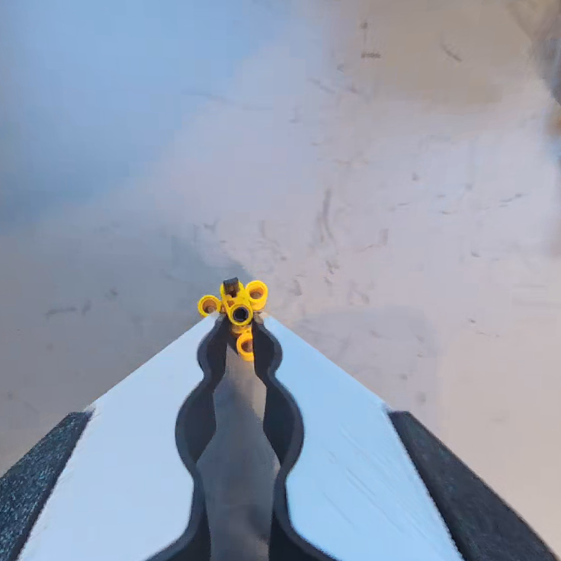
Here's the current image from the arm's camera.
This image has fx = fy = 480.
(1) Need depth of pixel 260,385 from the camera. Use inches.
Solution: Around 6.1in.
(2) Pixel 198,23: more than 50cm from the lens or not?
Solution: No.
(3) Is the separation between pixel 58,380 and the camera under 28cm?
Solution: Yes.
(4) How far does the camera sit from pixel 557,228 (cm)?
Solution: The camera is 18.4cm from pixel 557,228.
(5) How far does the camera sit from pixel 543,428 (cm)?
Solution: Its depth is about 15.6cm.
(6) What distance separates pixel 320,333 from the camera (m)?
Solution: Estimated at 0.162m.
